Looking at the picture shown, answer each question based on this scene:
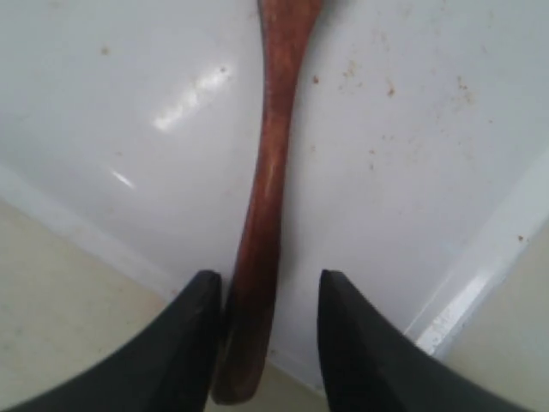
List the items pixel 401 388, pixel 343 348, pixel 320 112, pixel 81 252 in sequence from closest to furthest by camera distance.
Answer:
pixel 401 388 < pixel 343 348 < pixel 81 252 < pixel 320 112

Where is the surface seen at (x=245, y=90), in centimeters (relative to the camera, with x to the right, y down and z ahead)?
(-0.8, -2.8, 12.2)

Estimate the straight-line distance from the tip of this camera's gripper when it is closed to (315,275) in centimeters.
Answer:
2.9

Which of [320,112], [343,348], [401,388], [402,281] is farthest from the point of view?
[402,281]

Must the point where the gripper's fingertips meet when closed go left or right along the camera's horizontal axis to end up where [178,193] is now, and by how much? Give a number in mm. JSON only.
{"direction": "left", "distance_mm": 26}

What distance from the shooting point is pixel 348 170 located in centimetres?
14.3

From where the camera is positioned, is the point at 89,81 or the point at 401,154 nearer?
the point at 89,81

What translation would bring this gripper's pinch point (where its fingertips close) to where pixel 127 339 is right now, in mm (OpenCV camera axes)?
(-41, 11, 2)

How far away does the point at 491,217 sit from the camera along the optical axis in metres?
0.181

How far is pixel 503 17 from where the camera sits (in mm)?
162

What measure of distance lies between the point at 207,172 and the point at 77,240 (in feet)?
0.123

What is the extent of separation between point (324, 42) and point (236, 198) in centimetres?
5.5

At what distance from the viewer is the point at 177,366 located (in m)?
0.073

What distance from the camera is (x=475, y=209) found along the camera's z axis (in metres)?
0.176

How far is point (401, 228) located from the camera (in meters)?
0.159

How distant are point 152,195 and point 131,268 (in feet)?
0.066

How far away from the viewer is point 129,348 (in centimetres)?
7.8

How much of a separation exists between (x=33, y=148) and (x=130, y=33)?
1.42 inches

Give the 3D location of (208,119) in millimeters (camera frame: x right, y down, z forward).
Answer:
(-18, -19, 118)

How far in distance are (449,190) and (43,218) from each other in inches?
5.52

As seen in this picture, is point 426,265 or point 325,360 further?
point 426,265

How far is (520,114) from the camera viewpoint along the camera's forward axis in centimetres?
17.7

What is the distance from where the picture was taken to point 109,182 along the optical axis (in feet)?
0.359

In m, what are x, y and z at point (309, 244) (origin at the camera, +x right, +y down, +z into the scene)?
(0.012, 0.019, 0.142)

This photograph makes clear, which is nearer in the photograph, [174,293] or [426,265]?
[174,293]

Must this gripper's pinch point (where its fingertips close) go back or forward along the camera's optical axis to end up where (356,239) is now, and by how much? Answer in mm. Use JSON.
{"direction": "forward", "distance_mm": 30}

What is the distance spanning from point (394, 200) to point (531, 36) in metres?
0.089
